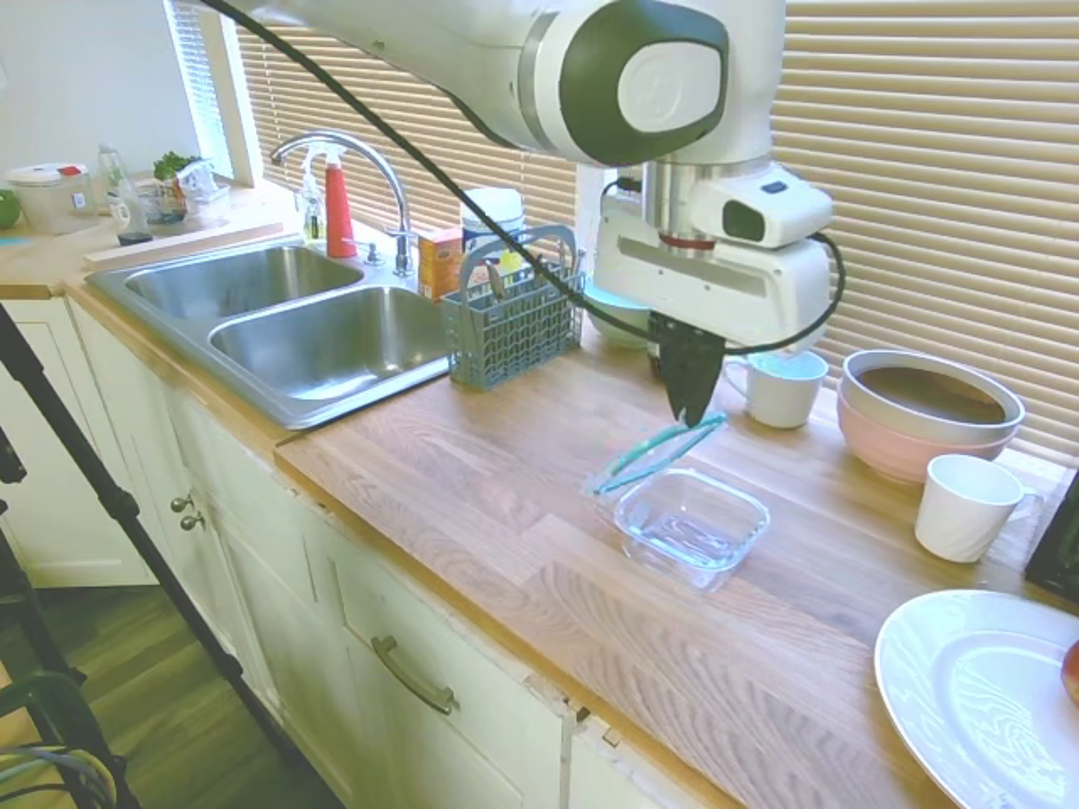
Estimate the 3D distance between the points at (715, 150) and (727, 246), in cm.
6.1
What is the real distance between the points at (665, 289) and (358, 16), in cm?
27.7
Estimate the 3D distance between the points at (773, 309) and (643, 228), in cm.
12.4
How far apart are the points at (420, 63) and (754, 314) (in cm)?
27.2
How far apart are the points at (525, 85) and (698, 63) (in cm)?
9.7
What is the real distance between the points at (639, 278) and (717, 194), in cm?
11.9
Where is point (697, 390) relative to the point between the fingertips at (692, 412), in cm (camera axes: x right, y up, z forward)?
-0.3, 1.8, -3.0
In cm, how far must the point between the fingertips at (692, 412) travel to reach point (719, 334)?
8.8
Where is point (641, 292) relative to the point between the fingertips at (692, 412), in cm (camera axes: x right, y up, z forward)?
-4.8, 9.8, -3.2
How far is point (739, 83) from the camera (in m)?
0.394
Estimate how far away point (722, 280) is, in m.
0.464
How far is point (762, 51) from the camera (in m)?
0.390
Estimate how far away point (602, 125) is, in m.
0.356
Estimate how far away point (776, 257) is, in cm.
41.4
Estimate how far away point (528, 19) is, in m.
0.381
